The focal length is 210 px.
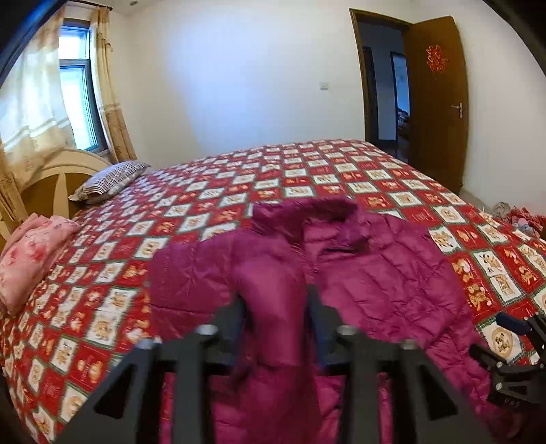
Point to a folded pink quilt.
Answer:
(27, 252)

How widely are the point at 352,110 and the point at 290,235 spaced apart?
2.189 meters

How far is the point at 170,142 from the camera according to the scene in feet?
6.278

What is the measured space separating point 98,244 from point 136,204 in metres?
0.293

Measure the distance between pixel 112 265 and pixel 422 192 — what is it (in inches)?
35.15

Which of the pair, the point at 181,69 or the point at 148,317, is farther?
the point at 181,69

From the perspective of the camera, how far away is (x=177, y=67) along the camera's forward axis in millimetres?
1448

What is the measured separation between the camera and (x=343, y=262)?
12.55 inches

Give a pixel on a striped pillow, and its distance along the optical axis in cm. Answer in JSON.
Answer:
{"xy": [109, 178], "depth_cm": 100.6}

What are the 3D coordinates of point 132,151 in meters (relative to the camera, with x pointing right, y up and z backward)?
(-1.326, 0.777, -1.518)

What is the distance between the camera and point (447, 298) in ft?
0.666

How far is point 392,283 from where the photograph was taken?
25.1cm

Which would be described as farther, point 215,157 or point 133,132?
point 133,132

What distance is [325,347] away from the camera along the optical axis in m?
0.067

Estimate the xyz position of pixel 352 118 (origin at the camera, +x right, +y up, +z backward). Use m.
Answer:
(0.846, 1.281, -1.932)

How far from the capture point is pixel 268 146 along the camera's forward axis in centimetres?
127.7

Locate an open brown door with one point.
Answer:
[436, 102]

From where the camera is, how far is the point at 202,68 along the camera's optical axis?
151.5 centimetres

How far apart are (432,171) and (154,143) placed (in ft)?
10.595

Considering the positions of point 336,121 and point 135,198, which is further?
point 336,121
